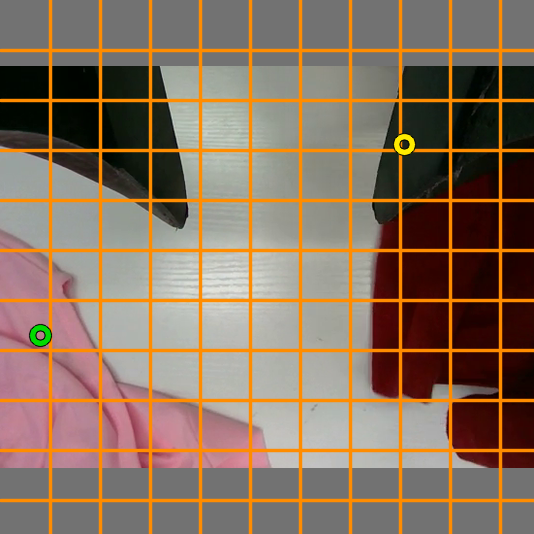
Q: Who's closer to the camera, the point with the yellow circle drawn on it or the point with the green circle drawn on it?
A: the point with the yellow circle drawn on it
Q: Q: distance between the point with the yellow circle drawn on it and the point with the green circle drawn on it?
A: 30.1 centimetres
